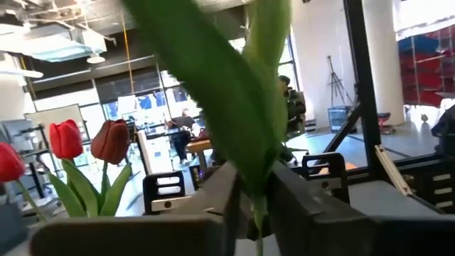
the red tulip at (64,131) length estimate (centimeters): 4.3
